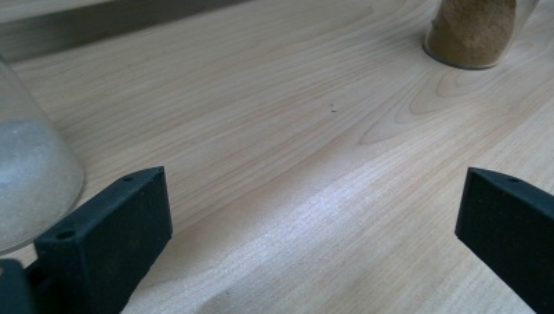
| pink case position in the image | Not in this picture. |
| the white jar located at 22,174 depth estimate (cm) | 9 |
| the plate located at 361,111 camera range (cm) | Not visible. |
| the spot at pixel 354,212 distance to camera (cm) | 11 |
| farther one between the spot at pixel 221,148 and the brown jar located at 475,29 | brown jar located at 475,29 |
